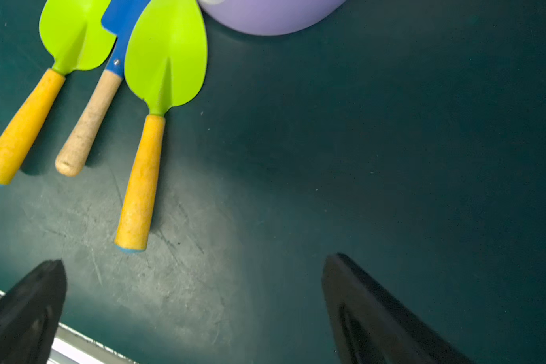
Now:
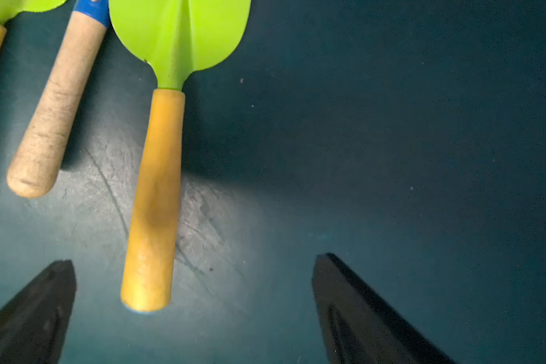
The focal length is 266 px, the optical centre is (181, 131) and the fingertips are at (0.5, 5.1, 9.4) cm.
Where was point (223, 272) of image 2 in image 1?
[187, 246]
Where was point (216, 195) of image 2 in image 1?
[184, 188]
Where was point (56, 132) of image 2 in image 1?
[87, 136]
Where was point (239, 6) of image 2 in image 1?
[199, 69]
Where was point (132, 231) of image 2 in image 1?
[125, 199]
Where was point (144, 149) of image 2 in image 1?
[137, 150]
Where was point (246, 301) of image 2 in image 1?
[203, 270]
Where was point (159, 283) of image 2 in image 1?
[139, 232]
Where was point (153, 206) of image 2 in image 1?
[139, 182]
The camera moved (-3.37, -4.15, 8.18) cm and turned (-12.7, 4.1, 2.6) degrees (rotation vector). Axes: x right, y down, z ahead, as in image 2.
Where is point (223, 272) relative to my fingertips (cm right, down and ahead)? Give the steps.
Same point in image 1: (187, 246)
Lens distortion: small
Without the rotation = (187, 246) rotated by (12.7, -4.1, -2.6) degrees = (172, 181)
Disparity in y = 181 − 272 = -91 px
Pixels from centre = 181 − 131 = 50 px
Depth = (focal length × move down − pixels from centre × move ahead) / disparity = (266 × (-4.15) − 50 × 8.18) / (-91) = (-1103.9 − 409) / (-91) = -1512.9 / (-91) = 16.6 cm
Right of the camera ≈ 2.7 cm
Down from the camera ≈ 8.3 cm
From the fingertips = (right, down, depth) − fingertips = (2.7, 8.3, 16.6) − (0.5, 5.1, 9.4) = (2.2, 3.2, 7.2) cm
If I closed now, would that point be between the fingertips? no
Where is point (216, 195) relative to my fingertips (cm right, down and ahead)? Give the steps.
Same point in image 1: (184, 188)
Lens distortion: small
Without the rotation = (184, 188) rotated by (12.7, -4.1, -2.6) degrees = (166, 128)
Disparity in y = 128 − 195 = -67 px
Pixels from centre = 128 − 131 = -3 px
Depth = (focal length × move down − pixels from centre × move ahead) / disparity = (266 × (-4.15) − (-3) × 8.18) / (-67) = (-1103.9 − (-24.54)) / (-67) = -1079.36 / (-67) = 16.1 cm
Right of the camera ≈ 2.1 cm
Down from the camera ≈ 3.6 cm
From the fingertips = (right, down, depth) − fingertips = (2.1, 3.6, 16.1) − (0.5, 5.1, 9.4) = (1.6, -1.5, 6.7) cm
If I closed now, would that point be between the fingertips? no
